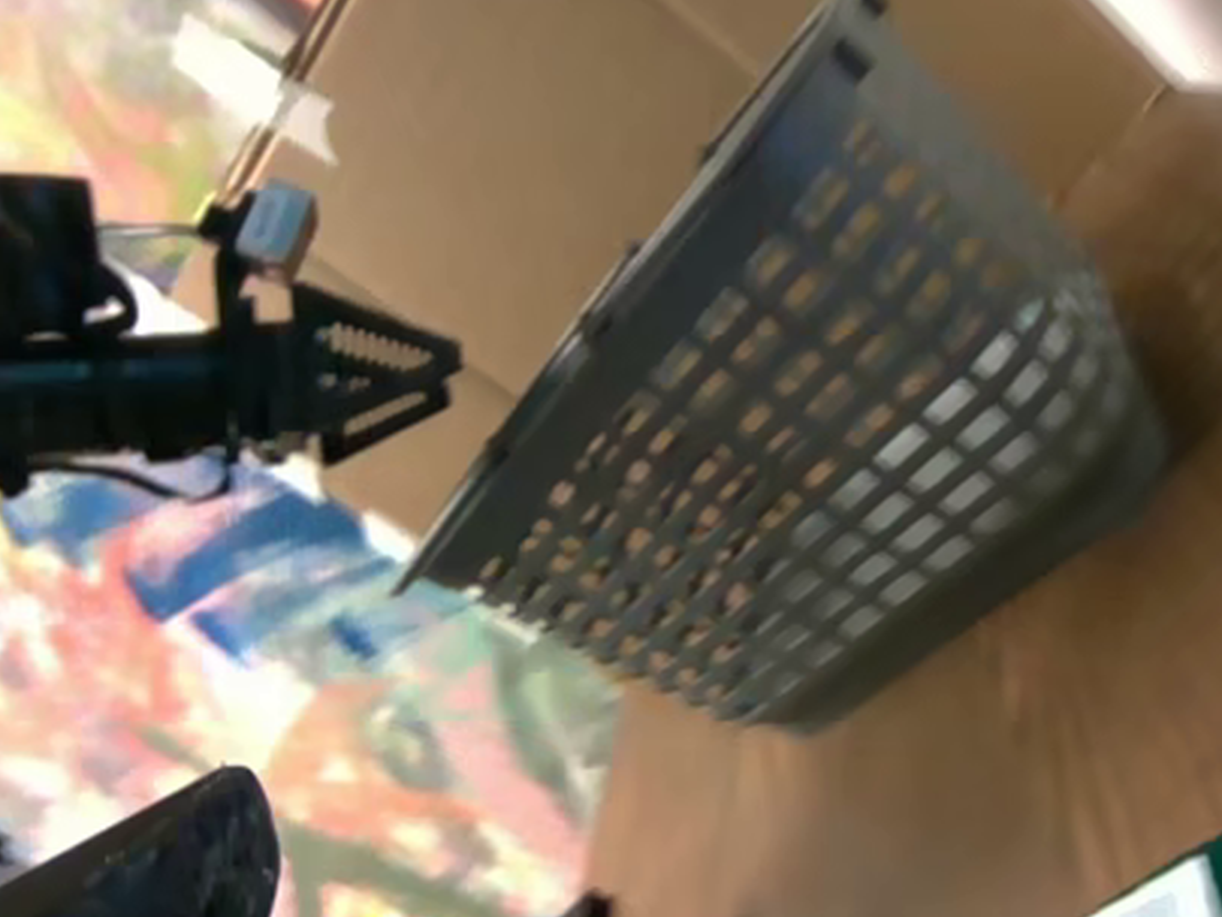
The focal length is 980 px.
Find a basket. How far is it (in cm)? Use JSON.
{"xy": [828, 432], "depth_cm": 48.7}
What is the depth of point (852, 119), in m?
0.42
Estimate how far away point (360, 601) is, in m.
1.09
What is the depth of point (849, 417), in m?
0.48
